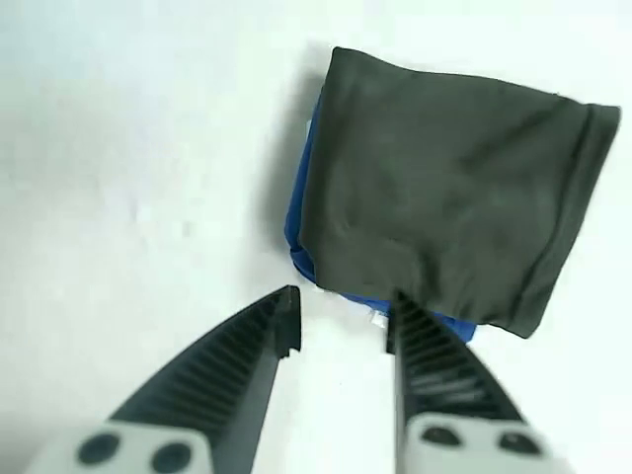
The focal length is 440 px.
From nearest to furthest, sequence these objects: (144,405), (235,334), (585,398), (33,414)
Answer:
(144,405), (235,334), (33,414), (585,398)

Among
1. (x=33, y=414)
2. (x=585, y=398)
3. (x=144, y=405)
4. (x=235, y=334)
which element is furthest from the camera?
(x=585, y=398)

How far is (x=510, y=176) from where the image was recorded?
27.4cm

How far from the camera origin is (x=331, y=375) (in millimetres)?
303

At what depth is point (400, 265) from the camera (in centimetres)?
26.9

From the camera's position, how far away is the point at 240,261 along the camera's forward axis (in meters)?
0.298

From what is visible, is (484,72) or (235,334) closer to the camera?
(235,334)

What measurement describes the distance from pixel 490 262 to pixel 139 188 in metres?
0.229

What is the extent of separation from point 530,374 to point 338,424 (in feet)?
0.486

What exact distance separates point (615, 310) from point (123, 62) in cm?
40.0

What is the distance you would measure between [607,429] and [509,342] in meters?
0.106

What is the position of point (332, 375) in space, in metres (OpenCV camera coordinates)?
(0.004, 0.094, 0.303)

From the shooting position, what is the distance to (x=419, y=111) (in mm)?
273

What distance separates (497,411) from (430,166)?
20.5 centimetres

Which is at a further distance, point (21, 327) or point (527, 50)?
point (527, 50)

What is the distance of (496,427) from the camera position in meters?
0.078

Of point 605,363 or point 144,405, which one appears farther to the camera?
point 605,363

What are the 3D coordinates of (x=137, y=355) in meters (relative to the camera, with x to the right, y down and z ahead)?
(-0.119, 0.075, 0.283)

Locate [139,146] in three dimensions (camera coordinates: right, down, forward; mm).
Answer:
(-121, -59, 290)

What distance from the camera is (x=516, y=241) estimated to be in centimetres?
28.0

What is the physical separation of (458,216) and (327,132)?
9.5 cm

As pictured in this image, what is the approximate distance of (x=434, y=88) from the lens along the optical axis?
10.93 inches

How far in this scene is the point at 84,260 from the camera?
281mm
